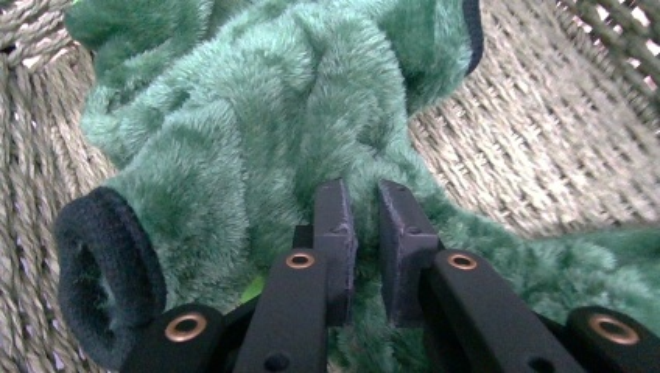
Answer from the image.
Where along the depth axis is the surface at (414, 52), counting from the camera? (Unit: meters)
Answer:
approximately 0.112 m
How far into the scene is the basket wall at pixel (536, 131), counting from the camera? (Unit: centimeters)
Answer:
approximately 15.3 cm
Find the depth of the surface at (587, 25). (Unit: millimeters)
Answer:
approximately 155 mm
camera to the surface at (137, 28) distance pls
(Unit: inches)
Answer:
approximately 5.4 in
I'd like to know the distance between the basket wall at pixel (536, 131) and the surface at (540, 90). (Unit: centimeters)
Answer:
approximately 2.0 cm
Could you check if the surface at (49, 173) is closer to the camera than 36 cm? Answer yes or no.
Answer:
yes
